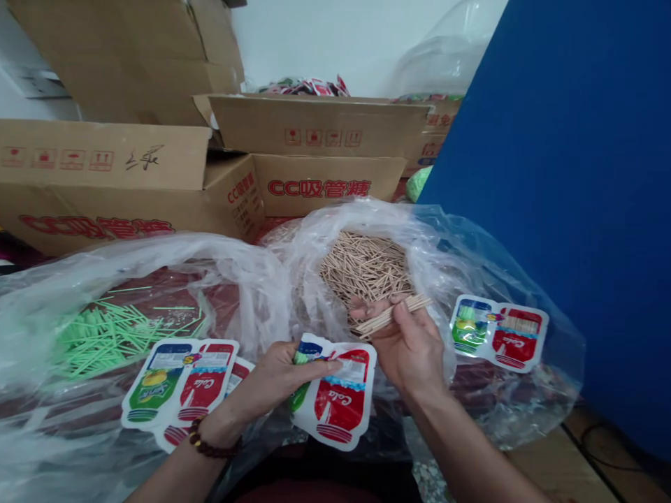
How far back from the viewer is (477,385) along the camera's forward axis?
0.35m

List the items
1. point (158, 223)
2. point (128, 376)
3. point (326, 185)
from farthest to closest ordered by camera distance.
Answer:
point (326, 185)
point (158, 223)
point (128, 376)

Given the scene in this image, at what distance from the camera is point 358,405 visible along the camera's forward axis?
0.784 ft

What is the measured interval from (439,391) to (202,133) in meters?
0.55

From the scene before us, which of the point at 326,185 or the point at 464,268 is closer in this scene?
the point at 464,268

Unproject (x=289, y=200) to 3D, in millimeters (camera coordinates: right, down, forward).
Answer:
(-145, -214, 682)

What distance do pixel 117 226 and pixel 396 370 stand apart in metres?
0.57

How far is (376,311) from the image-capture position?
0.24m

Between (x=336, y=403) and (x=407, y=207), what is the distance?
0.42 metres

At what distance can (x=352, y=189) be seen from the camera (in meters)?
0.66

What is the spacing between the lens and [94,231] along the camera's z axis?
413 mm

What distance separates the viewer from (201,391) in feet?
0.96

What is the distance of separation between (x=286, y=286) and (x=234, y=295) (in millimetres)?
145

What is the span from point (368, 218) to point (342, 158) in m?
0.26

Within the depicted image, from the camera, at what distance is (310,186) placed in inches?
25.18

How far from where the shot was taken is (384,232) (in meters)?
0.46

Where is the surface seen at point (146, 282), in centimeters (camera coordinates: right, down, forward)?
(-42.7, 9.2, 46.5)

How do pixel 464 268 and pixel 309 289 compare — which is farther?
pixel 464 268

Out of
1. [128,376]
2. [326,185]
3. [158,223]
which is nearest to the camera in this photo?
[128,376]

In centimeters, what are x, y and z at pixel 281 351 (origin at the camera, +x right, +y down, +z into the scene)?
(-6.2, 15.2, 24.5)

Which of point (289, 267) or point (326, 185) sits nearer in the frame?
point (289, 267)

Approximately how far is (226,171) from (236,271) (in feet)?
0.86

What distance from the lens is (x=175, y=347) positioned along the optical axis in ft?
1.11
